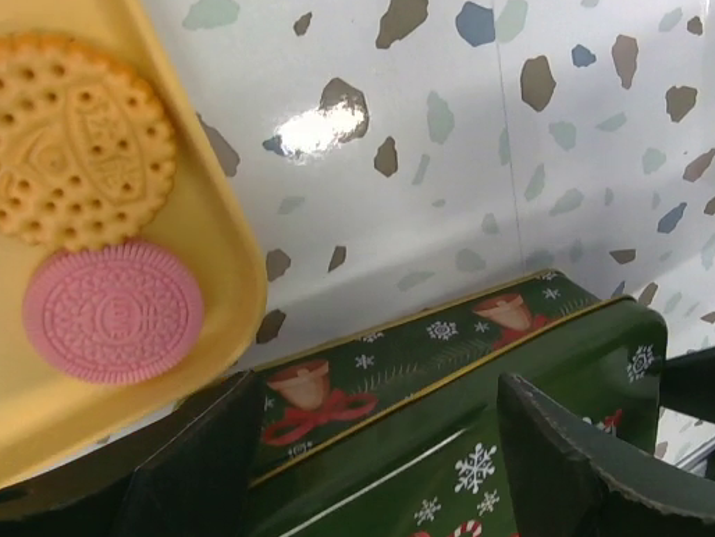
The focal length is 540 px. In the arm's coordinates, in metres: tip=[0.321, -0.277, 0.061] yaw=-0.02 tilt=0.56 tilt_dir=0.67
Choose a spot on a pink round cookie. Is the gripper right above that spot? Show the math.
Pink round cookie: at (113, 315)
Going straight down, the gripper lands at: (320, 301)
Error right in the image ≈ -0.062 m
Error up in the image ≈ 0.016 m, ignoring height (the point only appears below the landing spot because of the viewpoint)
Image right, in the arm's axes = (cos(yaw), sin(yaw)) = (cos(-0.02), sin(-0.02)) = (1.000, -0.020)
Image up, in the arm's axes = (-sin(yaw), cos(yaw)) = (0.020, 1.000)
Move = error right × image right + error up × image up = -0.062 × (1.000, -0.020) + 0.016 × (0.020, 1.000) = (-0.062, 0.017) m
New position = tip + move = (0.321, -0.277) + (-0.062, 0.017) = (0.259, -0.260) m
Distance to move = √((-0.062)² + 0.017²) = 0.064 m
Lined up (within 0.02 m)? 0.064 ≥ 0.02, so no
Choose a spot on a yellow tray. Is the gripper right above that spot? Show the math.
Yellow tray: at (24, 416)
Going straight down, the gripper lands at: (320, 301)
Error right in the image ≈ -0.092 m
Error up in the image ≈ -0.015 m
Image right, in the arm's axes = (cos(yaw), sin(yaw)) = (cos(-0.02), sin(-0.02)) = (1.000, -0.020)
Image up, in the arm's axes = (-sin(yaw), cos(yaw)) = (0.020, 1.000)
Move = error right × image right + error up × image up = -0.092 × (1.000, -0.020) + (-0.015) × (0.020, 1.000) = (-0.092, -0.013) m
New position = tip + move = (0.321, -0.277) + (-0.092, -0.013) = (0.229, -0.290) m
Distance to move = √((-0.092)² + (-0.013)²) = 0.093 m
Lined up (within 0.02 m)? 0.093 ≥ 0.02, so no
